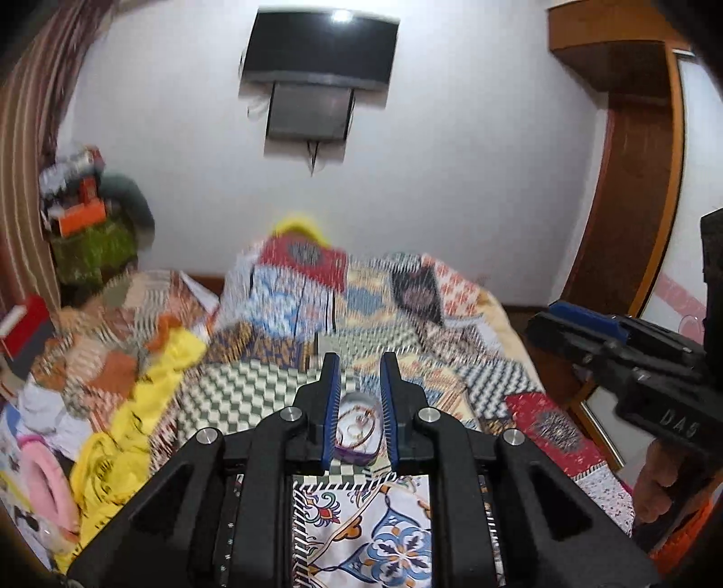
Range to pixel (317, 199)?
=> 1.40 metres
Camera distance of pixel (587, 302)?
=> 1.56 metres
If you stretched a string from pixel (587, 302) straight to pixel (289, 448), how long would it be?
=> 2.26 metres
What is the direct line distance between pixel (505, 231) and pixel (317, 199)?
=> 1.22 metres
